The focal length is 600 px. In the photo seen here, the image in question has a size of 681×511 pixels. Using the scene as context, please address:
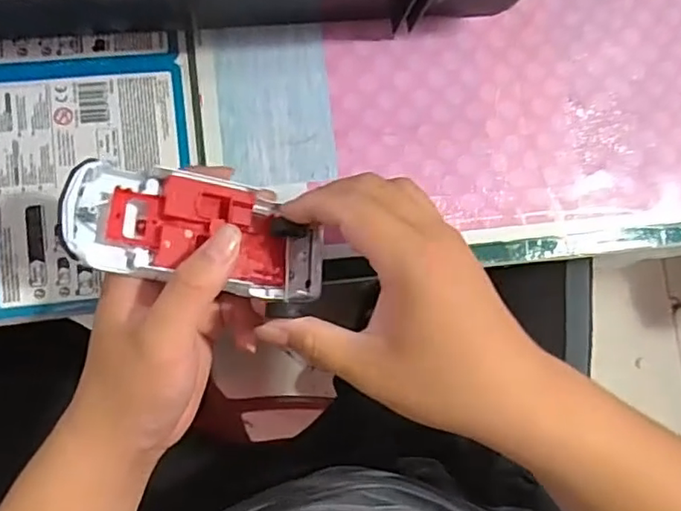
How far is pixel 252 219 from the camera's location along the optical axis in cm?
31.6

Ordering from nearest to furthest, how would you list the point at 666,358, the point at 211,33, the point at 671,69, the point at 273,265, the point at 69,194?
1. the point at 69,194
2. the point at 273,265
3. the point at 211,33
4. the point at 671,69
5. the point at 666,358

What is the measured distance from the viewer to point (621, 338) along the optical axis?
1.171 metres

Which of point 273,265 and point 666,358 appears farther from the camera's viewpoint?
point 666,358

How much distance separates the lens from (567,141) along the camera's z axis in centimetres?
39.4

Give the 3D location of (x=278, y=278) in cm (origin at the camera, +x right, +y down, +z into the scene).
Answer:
(-3.3, 1.2, 31.7)

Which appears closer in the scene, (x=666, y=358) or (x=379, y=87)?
(x=379, y=87)

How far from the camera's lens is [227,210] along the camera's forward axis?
0.301 m

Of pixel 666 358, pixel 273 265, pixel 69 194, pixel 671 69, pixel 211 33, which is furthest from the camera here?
pixel 666 358

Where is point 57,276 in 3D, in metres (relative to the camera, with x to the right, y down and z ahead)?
(-0.166, 0.012, 0.344)

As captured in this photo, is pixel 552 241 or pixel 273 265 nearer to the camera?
pixel 273 265

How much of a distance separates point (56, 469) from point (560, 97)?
365 mm

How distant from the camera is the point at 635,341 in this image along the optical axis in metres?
1.167

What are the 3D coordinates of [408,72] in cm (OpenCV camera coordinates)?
(4.4, -11.8, 38.6)

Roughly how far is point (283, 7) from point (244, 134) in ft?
0.271

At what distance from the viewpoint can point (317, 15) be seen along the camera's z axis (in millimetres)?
376

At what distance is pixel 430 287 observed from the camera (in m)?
0.262

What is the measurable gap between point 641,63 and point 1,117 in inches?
16.10

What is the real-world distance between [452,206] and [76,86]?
9.57 inches

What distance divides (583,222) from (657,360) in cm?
90.8

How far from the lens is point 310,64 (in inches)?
14.85

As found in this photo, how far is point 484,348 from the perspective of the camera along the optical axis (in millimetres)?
268

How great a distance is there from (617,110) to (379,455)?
295 mm
